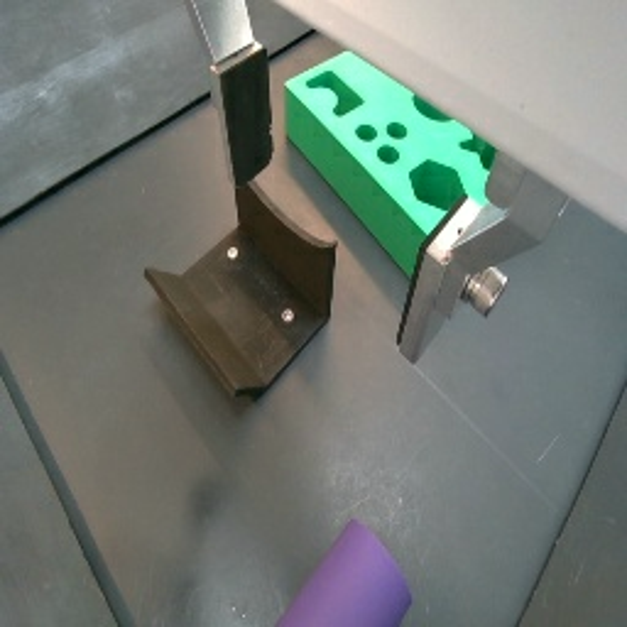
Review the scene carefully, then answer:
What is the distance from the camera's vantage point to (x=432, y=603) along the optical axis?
246 millimetres

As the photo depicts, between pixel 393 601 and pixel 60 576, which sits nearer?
pixel 393 601

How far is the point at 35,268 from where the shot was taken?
1.184 feet

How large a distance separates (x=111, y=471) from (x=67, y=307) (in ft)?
0.433

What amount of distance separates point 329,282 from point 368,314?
5.6cm

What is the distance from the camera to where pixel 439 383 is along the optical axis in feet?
1.040

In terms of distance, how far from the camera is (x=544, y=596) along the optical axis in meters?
0.238

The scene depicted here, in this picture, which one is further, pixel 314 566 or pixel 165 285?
pixel 165 285

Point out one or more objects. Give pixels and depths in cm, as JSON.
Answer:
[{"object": "green board", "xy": [393, 148], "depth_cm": 37.4}, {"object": "fixture", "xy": [246, 307], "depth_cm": 33.7}]

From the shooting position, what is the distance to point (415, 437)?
29.6cm

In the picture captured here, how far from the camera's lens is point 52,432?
0.955ft

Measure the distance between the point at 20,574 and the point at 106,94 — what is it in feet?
1.201

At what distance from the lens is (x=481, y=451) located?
0.292 m

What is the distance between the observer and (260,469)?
283 millimetres

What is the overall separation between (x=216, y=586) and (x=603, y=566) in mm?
241

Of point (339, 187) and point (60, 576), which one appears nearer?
point (60, 576)

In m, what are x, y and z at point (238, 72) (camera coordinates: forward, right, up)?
(0.153, -0.027, 0.073)

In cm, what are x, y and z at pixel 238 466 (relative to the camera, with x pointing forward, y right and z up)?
(28.3, -5.0, -8.5)
